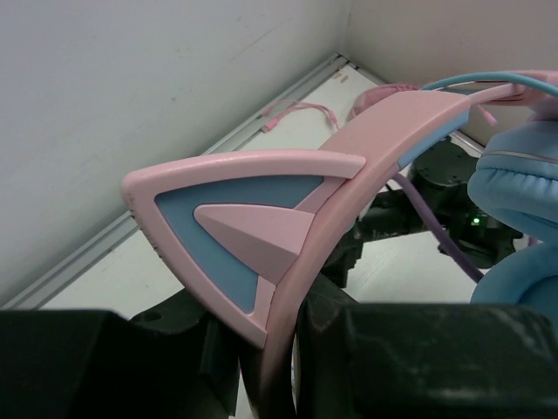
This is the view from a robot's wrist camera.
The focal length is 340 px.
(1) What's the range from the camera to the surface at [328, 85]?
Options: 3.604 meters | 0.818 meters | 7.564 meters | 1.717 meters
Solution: 0.818 meters
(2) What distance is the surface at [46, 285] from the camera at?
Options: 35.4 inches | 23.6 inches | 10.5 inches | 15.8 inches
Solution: 23.6 inches
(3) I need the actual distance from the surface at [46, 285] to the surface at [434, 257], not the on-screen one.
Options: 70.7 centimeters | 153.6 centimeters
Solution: 70.7 centimeters
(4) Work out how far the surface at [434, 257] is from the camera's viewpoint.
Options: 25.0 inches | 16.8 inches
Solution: 25.0 inches
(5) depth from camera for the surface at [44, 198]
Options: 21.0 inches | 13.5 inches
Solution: 21.0 inches
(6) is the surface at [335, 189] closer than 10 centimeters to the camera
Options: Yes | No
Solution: Yes
